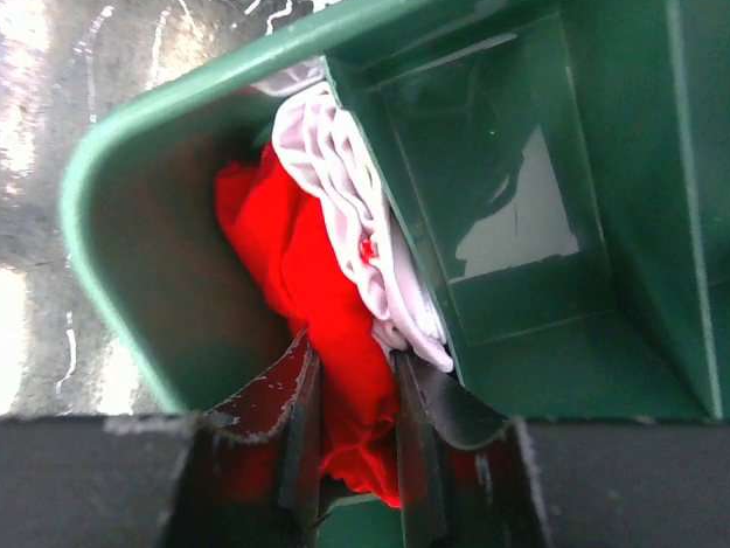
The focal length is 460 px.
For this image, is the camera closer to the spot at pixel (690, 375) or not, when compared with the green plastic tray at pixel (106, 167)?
No.
